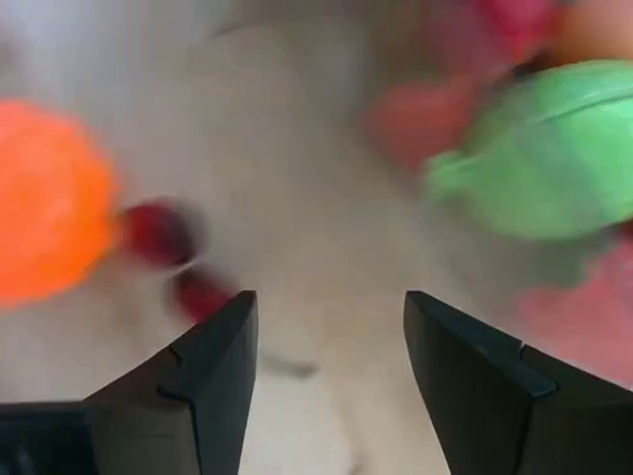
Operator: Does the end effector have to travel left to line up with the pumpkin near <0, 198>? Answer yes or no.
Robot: Yes
